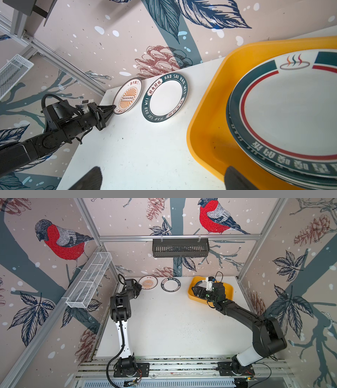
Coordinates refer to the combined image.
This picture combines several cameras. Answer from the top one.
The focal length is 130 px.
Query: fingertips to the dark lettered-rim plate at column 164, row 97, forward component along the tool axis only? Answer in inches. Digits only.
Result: 12.8
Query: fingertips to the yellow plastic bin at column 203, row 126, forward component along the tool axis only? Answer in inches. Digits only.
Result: 5.9
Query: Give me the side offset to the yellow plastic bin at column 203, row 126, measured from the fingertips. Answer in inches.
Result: right: 3.4
